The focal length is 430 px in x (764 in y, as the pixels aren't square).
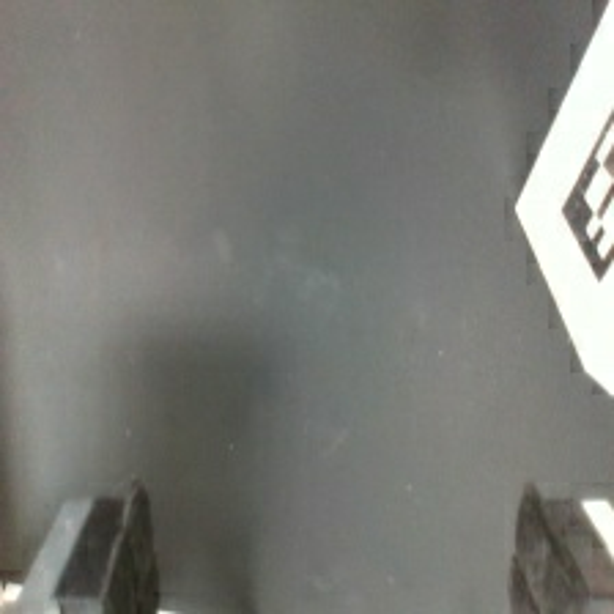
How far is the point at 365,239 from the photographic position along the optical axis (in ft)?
0.42

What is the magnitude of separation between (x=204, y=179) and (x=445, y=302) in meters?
0.08

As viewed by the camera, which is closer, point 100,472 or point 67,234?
point 67,234

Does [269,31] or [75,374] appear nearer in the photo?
[269,31]

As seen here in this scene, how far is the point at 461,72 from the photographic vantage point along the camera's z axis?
0.11m

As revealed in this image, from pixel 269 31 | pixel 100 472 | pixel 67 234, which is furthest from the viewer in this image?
pixel 100 472

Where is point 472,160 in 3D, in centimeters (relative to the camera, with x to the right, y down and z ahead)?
(4.5, -2.2, 12.0)

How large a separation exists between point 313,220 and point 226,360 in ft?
0.14

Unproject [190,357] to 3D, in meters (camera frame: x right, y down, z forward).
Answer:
(-0.041, 0.011, 0.145)

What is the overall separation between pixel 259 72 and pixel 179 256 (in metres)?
0.04

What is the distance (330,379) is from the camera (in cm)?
14.4

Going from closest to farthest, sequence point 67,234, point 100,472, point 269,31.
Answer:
1. point 269,31
2. point 67,234
3. point 100,472

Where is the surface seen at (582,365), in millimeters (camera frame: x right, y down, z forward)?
(85, 11, 137)

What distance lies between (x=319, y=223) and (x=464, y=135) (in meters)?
0.04

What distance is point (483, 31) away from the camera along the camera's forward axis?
11.0 centimetres

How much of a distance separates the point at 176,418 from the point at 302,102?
0.257ft

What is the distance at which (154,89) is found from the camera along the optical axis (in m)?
0.12

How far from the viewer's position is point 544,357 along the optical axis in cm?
13.7

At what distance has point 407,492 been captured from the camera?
0.513 feet

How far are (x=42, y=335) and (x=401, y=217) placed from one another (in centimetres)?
12.1

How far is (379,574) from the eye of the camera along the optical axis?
6.67 inches

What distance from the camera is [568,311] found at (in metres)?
0.10

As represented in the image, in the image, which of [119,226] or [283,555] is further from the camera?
[283,555]
